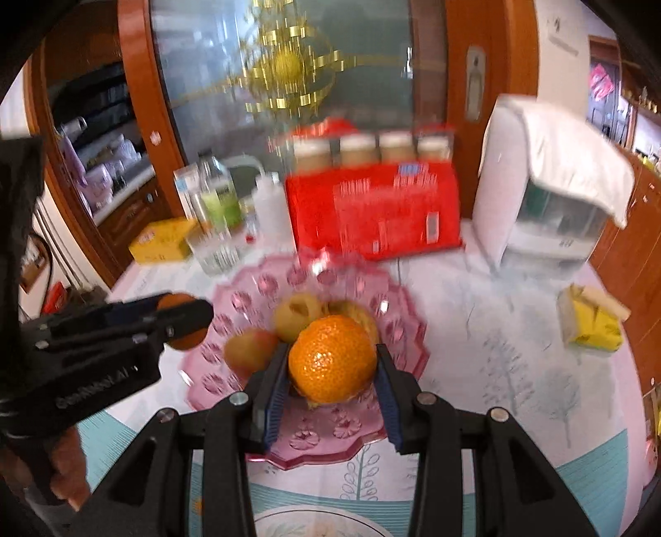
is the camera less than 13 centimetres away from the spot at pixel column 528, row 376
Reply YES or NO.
NO
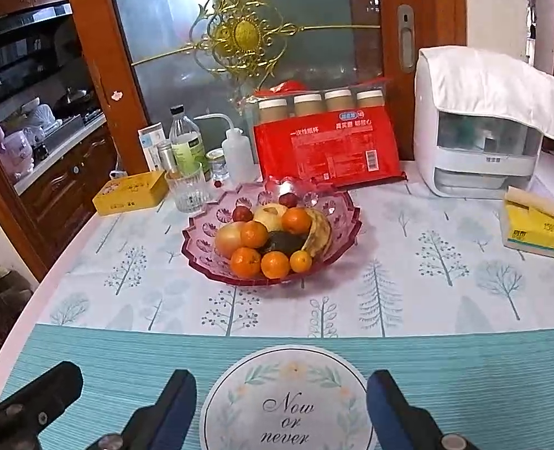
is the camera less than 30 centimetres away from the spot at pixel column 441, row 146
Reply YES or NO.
NO
